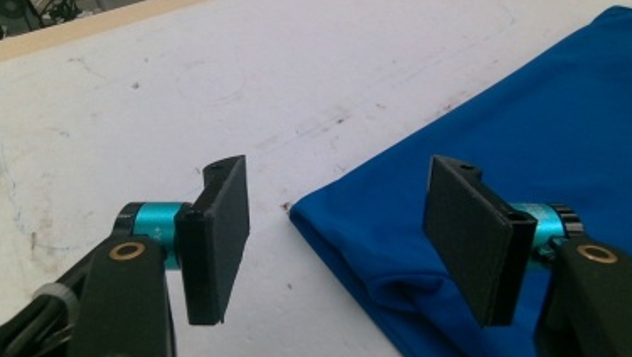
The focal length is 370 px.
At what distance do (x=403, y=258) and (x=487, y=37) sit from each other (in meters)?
0.24

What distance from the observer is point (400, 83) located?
271 mm

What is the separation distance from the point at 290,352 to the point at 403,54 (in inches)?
9.45

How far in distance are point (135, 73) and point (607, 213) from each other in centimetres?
31.5

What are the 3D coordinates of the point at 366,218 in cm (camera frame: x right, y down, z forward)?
(2.6, 2.0, 19.0)

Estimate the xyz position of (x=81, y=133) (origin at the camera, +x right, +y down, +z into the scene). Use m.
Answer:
(-0.150, -0.029, 0.228)

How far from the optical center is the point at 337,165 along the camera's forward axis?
21.7 cm

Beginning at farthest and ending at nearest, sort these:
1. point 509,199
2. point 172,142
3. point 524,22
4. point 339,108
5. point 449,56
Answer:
point 524,22
point 449,56
point 339,108
point 172,142
point 509,199

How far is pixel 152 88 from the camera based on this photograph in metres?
0.26

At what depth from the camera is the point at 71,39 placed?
0.30 m

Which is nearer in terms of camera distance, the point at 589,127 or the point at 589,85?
the point at 589,127

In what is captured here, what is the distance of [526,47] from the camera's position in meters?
0.31

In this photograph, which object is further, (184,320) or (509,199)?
(509,199)

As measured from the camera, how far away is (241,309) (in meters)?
0.16

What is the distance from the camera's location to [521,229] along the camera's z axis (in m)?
0.07

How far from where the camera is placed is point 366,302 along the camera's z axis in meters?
0.16

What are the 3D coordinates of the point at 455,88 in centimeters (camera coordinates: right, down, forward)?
(10.2, -6.6, 26.9)

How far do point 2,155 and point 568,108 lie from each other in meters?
0.36

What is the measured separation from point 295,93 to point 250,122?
1.66 inches

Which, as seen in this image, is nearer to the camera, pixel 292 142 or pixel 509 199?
pixel 509 199

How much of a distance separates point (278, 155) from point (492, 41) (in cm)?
22.2

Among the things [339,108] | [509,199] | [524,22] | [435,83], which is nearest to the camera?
[509,199]

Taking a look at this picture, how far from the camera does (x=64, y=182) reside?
0.664 ft
